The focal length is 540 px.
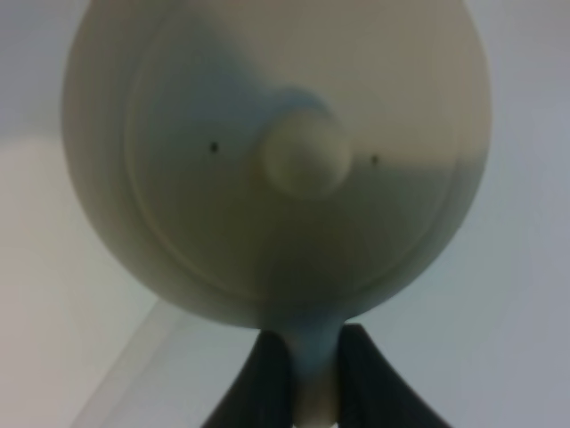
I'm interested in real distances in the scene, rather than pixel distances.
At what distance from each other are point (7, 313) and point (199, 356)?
0.14 meters

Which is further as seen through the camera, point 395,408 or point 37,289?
point 37,289

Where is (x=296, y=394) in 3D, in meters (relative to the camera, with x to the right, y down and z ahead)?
(0.002, 0.036, 0.109)

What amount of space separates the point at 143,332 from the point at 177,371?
1.52 inches

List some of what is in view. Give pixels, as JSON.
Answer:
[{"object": "brown teapot", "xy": [277, 160]}]

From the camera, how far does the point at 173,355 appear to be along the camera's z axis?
1.216ft

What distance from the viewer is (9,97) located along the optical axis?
19.3 centimetres

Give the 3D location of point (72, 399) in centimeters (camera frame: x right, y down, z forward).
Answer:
(-14.2, 12.3, 36.4)

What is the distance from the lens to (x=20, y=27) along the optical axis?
17.6 centimetres

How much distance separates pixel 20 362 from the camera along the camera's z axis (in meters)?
0.30

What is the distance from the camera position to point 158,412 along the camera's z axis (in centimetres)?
38.7

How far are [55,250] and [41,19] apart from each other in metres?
0.12

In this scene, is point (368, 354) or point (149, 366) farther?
point (149, 366)

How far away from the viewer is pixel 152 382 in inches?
14.92

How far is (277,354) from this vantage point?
10.2cm

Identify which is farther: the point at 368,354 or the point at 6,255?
the point at 6,255

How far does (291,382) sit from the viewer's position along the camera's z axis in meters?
0.10

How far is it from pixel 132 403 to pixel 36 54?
10.79 inches
